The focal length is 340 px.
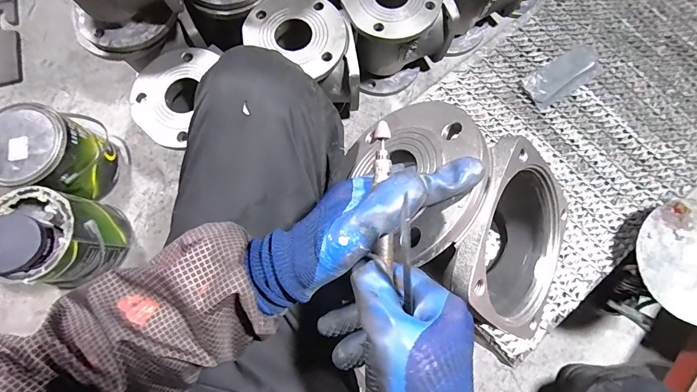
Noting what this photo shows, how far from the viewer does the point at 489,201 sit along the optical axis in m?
0.257

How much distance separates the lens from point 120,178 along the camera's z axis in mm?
735

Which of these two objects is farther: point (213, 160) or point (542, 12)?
point (542, 12)

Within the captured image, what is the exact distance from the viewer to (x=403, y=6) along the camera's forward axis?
0.595 m

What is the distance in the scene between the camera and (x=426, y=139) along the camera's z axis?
31.2 centimetres

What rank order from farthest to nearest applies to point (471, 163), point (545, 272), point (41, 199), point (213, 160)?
point (41, 199) → point (545, 272) → point (213, 160) → point (471, 163)

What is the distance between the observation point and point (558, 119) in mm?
554

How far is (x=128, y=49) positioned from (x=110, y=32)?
0.035m

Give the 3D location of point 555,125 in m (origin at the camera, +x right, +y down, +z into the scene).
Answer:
(0.337, -0.115, 0.552)

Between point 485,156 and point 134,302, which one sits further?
point 485,156

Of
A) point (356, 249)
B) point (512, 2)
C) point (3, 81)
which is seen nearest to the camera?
point (356, 249)

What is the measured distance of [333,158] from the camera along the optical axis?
1.190ft

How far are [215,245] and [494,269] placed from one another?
299 mm

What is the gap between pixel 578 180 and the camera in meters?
0.532

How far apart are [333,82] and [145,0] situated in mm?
318

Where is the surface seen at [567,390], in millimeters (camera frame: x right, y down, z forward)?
(403, 358, 625)

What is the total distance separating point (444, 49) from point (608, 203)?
1.342ft

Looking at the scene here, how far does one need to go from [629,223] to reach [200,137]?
1.975 ft

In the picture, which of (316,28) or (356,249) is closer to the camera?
(356,249)

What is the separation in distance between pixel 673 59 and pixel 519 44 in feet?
0.837

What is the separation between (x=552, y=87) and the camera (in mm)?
544

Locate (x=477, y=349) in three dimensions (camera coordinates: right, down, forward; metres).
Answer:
(0.254, 0.301, 0.665)

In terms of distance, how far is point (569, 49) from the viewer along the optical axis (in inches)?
22.55
